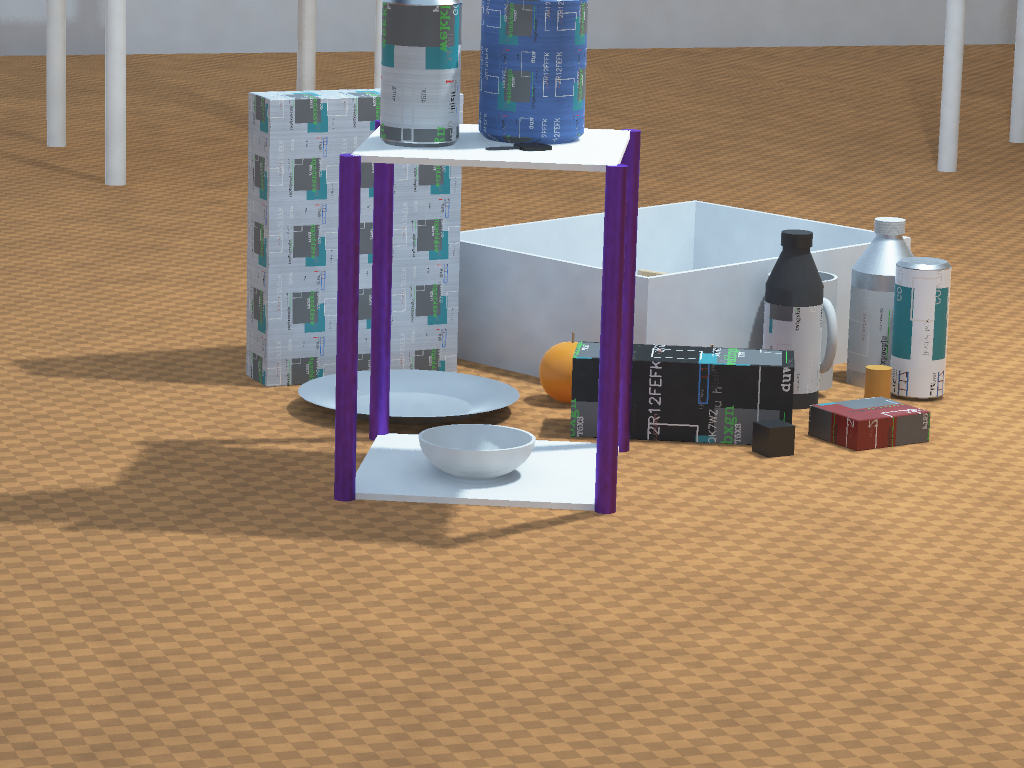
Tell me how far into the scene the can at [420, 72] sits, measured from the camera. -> around 255 centimeters
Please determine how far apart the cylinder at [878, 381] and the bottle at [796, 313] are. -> around 11 centimeters
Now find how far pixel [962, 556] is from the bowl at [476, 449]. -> around 46 centimeters
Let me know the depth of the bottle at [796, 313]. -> around 294 centimeters
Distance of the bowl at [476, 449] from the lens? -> around 269 centimeters
